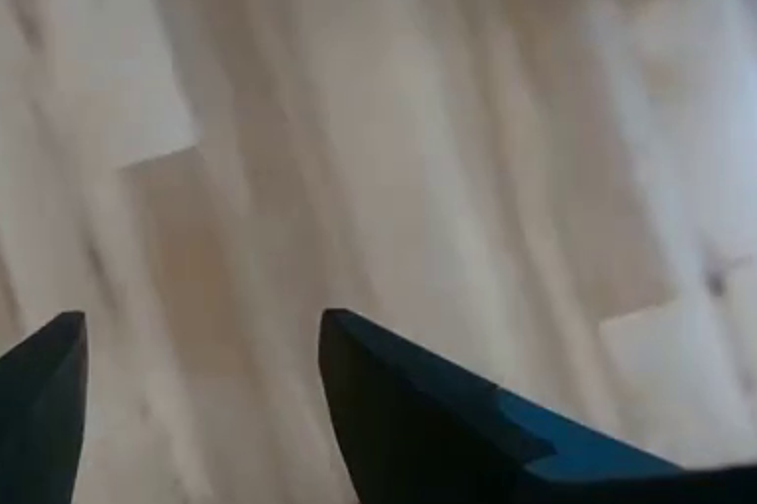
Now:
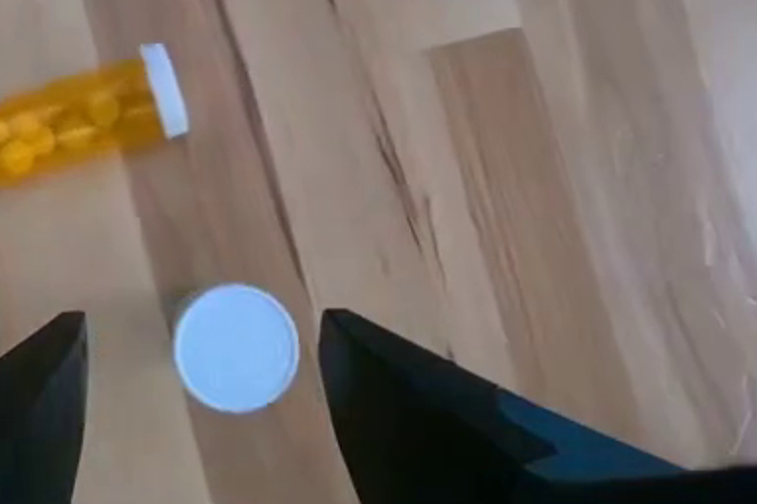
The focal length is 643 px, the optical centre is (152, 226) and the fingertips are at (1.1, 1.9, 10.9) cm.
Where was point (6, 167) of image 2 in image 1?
out of view
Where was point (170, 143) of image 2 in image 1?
out of view
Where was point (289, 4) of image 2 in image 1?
[15, 138]
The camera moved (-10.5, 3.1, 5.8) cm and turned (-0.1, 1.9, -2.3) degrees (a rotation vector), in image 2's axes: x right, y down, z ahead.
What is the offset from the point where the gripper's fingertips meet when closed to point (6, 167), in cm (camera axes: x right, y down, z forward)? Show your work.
In image 1: out of view, so can't triangulate
Estimated depth ≈ 18.7 cm
Right of the camera = (x - centre x) × depth / focal length = (6 - 152) × 18.7 / 643 = -4.2 cm
Down from the camera = (y - centre y) × depth / focal length = (167 - 226) × 18.7 / 643 = -1.7 cm
From the fingertips = (right, down, depth) - fingertips = (-4.2, -1.7, 18.7) - (1.1, 1.9, 10.9) = (-5.3, -3.6, 7.8) cm
If I closed now, would that point be between the fingertips? no
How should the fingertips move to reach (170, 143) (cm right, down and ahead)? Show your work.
In image 1: out of view, so can't triangulate
Estimated depth ≈ 19.8 cm
Right of the camera = (x - centre x) × depth / focal length = (170 - 152) × 19.8 / 643 = 0.6 cm
Down from the camera = (y - centre y) × depth / focal length = (143 - 226) × 19.8 / 643 = -2.6 cm
From the fingertips = (right, down, depth) - fingertips = (0.6, -2.6, 19.8) - (1.1, 1.9, 10.9) = (-0.5, -4.5, 8.9) cm
If I closed now, would that point be between the fingertips? no
